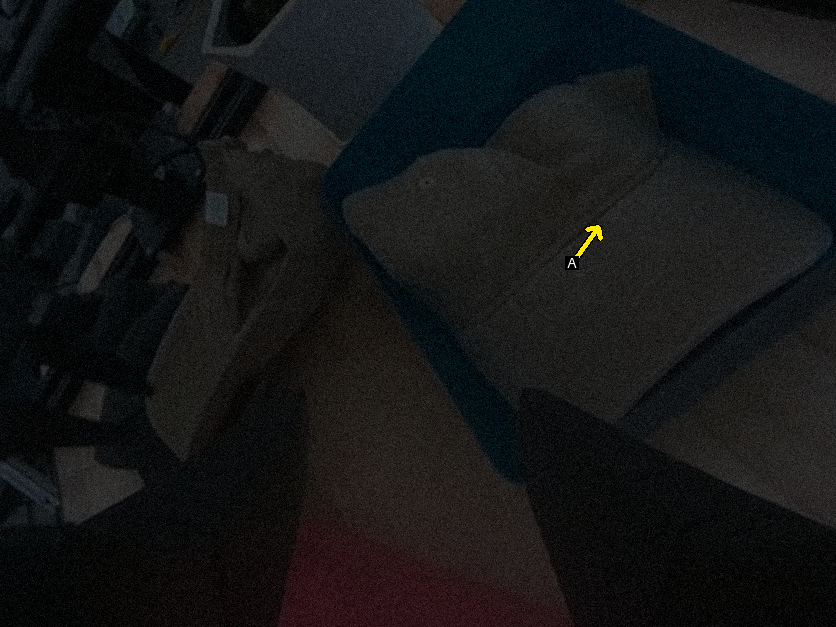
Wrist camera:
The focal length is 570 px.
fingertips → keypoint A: 16.1 centimeters.
